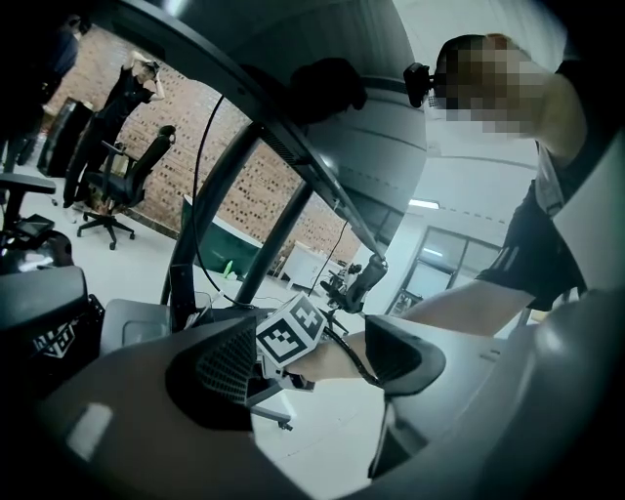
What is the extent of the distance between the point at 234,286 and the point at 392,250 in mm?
3394

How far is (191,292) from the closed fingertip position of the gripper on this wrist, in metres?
0.219

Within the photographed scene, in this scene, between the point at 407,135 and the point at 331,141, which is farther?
the point at 407,135

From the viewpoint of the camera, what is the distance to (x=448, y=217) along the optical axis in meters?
2.563

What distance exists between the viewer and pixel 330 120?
7.43 inches

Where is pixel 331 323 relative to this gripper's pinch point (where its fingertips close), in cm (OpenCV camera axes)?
(22.9, 93.1, 166.6)

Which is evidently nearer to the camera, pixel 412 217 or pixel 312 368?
pixel 312 368

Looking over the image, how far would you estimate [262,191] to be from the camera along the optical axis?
2222 mm

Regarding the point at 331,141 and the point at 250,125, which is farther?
the point at 331,141

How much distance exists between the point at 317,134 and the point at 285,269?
8.788ft

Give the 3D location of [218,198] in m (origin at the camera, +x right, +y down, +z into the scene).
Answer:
(-0.181, -0.094, 0.246)

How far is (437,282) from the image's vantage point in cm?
256.2

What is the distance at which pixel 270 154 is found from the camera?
2.085m

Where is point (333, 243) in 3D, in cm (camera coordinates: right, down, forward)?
(47.6, -9.8, 343.1)

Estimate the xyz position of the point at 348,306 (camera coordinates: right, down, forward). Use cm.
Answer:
(40.7, 68.2, 162.7)

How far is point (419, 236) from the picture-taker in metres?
3.044

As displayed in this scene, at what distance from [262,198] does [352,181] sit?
2.260 metres

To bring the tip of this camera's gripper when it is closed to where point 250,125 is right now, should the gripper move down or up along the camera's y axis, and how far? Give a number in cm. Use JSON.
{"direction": "up", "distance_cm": 23.8}

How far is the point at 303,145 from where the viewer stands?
7.11 inches

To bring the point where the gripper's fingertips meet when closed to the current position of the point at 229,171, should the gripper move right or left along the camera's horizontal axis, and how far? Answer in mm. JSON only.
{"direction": "left", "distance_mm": 165}

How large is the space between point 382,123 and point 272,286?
2.387m

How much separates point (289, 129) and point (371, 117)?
8.80 inches

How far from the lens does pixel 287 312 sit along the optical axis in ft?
0.571

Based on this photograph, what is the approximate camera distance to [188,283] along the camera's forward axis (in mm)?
187

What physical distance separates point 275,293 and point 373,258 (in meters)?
1.465

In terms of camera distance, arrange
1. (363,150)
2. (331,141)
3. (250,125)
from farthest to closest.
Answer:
1. (363,150)
2. (331,141)
3. (250,125)

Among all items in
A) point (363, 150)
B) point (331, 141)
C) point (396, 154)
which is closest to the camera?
point (331, 141)
